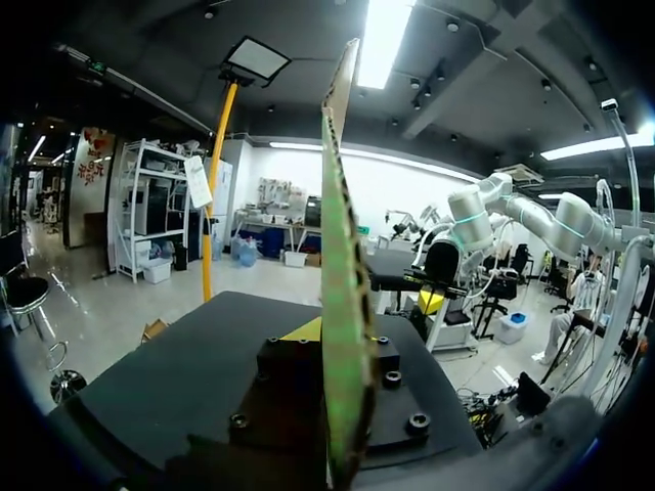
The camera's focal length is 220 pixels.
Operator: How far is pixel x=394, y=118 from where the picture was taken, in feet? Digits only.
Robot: 12.8
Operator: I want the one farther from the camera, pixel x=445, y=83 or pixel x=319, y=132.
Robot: pixel x=319, y=132
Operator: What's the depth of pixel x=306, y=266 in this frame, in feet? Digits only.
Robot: 13.9
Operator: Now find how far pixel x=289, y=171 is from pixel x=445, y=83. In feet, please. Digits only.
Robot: 12.5
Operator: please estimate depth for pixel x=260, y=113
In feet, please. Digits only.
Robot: 14.0
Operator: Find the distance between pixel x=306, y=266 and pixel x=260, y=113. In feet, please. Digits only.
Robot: 12.1
